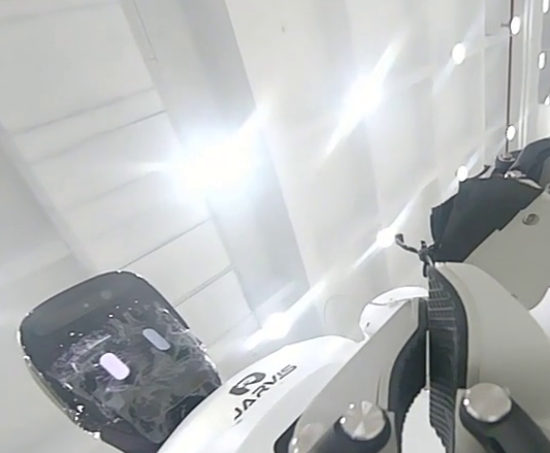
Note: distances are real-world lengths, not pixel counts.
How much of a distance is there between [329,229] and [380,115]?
60.09 inches

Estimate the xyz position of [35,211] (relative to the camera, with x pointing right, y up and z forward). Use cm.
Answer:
(-164.4, 5.4, 422.9)

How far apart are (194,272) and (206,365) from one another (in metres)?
4.400

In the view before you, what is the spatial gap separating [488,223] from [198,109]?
4797mm

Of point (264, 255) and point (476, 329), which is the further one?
point (264, 255)

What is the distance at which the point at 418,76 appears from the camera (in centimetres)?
588.6

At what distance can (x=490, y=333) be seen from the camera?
3.43 inches

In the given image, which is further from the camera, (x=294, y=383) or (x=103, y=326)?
(x=103, y=326)

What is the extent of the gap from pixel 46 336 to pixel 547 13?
785.9 cm

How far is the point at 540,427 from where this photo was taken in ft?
0.221

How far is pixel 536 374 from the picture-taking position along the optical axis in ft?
0.262

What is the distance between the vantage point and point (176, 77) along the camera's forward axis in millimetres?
4680

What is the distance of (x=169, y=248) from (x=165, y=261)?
0.130 m

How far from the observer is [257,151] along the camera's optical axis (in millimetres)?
5098

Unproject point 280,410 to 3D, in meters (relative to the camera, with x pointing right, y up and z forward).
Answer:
(0.005, -0.157, 0.392)

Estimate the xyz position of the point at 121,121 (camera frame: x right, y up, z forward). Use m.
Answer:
(-1.125, 0.803, 4.503)

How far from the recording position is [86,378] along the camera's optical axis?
0.580m

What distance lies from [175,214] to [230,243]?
60.2cm

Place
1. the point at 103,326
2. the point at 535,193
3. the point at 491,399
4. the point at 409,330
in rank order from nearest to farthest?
the point at 491,399, the point at 409,330, the point at 535,193, the point at 103,326

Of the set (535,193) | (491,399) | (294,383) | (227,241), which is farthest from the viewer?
(227,241)

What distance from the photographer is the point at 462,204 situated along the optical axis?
16.0 cm

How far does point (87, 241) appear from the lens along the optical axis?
4473 millimetres
